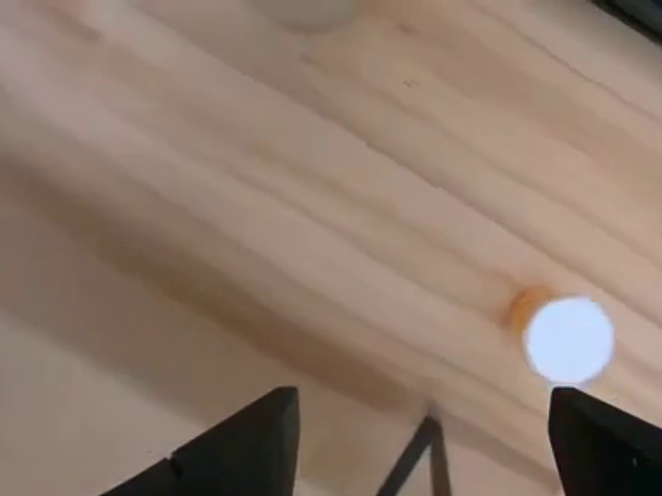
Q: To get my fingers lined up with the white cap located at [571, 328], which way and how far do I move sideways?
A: Right: 8.8 centimeters.
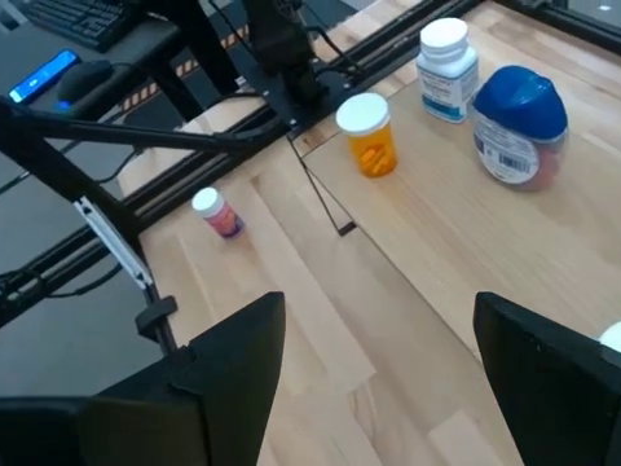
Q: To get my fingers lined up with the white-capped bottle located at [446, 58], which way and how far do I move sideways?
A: Right: 7.7 centimeters.
